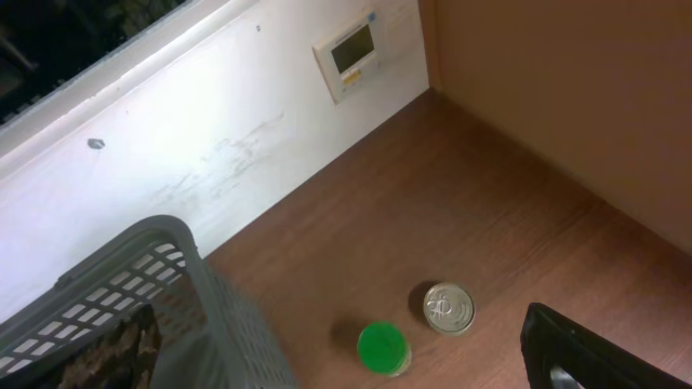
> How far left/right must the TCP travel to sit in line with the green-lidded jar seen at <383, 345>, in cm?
It comes to 5.3 cm right.
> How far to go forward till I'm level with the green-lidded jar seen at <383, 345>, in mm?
Roughly 278 mm ahead of the tips.
